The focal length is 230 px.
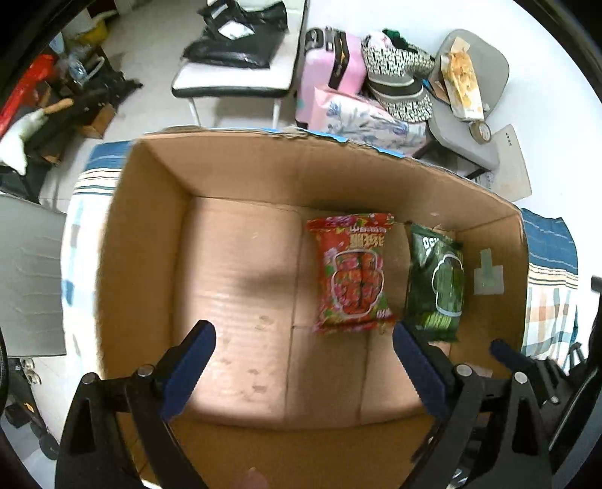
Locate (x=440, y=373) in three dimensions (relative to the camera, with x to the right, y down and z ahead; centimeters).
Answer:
(5.0, 4.3, 6.6)

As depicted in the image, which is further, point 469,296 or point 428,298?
point 469,296

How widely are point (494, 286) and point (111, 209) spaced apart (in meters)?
0.332

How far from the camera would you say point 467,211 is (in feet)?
0.588

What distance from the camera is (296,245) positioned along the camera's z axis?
218mm

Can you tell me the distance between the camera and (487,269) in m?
0.194

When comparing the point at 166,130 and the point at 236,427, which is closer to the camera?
the point at 166,130

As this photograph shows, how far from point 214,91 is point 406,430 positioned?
3.030ft

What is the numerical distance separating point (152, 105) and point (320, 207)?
56.91 inches

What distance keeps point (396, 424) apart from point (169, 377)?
0.255 metres

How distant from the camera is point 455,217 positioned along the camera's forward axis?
0.199 meters

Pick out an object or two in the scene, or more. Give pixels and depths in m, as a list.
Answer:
- red pack [352, 275]: 0.199 m
- box [151, 233]: 0.148 m

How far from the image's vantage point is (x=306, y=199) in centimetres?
20.4

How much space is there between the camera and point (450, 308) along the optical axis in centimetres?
17.8

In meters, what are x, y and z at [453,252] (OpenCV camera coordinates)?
(0.151, -0.003, 0.197)

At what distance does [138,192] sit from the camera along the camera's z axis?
0.123m

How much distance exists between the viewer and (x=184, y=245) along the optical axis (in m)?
0.202

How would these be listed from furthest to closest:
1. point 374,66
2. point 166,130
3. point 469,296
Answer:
1. point 374,66
2. point 469,296
3. point 166,130
